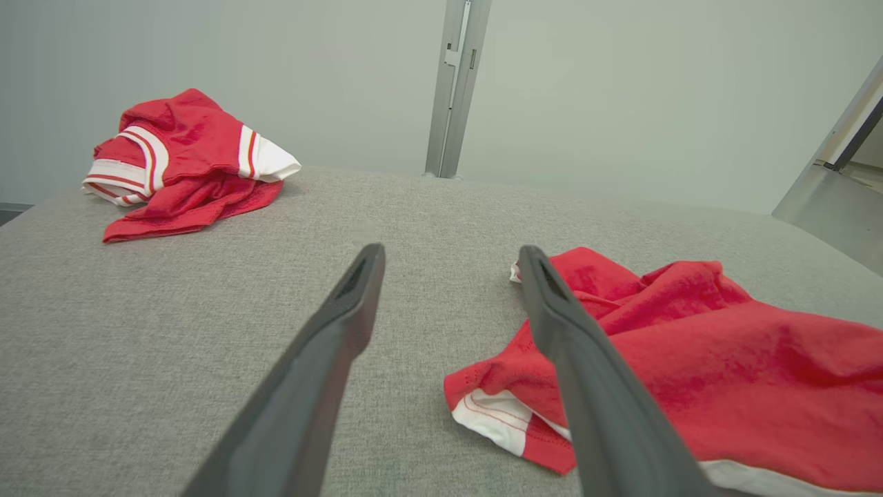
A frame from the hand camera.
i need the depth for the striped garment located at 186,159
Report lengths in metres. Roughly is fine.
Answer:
0.29 m
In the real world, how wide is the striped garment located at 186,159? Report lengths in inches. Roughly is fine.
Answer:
6 in
